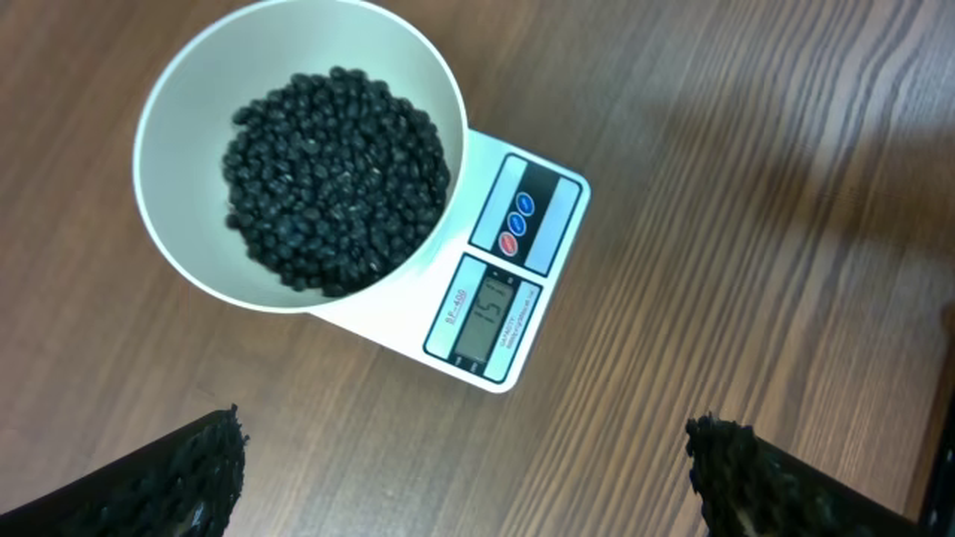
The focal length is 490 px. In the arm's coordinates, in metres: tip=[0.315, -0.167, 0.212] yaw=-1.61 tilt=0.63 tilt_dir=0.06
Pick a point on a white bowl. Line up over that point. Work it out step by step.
White bowl: at (284, 38)
Going straight down, the gripper lands at: (499, 383)
Gap right in the picture ~ -0.118 m
Gap up in the picture ~ 0.188 m
Picture right, in the arm's axes = (cos(yaw), sin(yaw)) = (cos(-1.61), sin(-1.61)) = (-0.039, -0.999)
Picture up, in the arm's axes = (-sin(yaw), cos(yaw)) = (0.999, -0.039)
Move = gap right * picture right + gap up * picture up = -0.118 * (-0.039, -0.999) + 0.188 * (0.999, -0.039) = (0.192, 0.111) m
Target = tip + move = (0.315, -0.167) + (0.192, 0.111) = (0.507, -0.056) m
Length of the move = sqrt(0.192**2 + 0.111**2) = 0.222 m
Lined up before the move (within 0.02 m)? 0.222 >= 0.02, so no
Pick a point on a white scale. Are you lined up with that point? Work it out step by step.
White scale: at (455, 312)
Going straight down, the gripper lands at: (499, 383)
Gap right in the picture ~ -0.027 m
Gap up in the picture ~ 0.042 m
Picture right, in the arm's axes = (cos(yaw), sin(yaw)) = (cos(-1.61), sin(-1.61)) = (-0.039, -0.999)
Picture up, in the arm's axes = (-sin(yaw), cos(yaw)) = (0.999, -0.039)
Move = gap right * picture right + gap up * picture up = -0.027 * (-0.039, -0.999) + 0.042 * (0.999, -0.039) = (0.043, 0.025) m
Target = tip + move = (0.315, -0.167) + (0.043, 0.025) = (0.358, -0.142) m
Length of the move = sqrt(0.043**2 + 0.025**2) = 0.050 m
Lined up (within 0.02 m)? 0.050 >= 0.02, so no
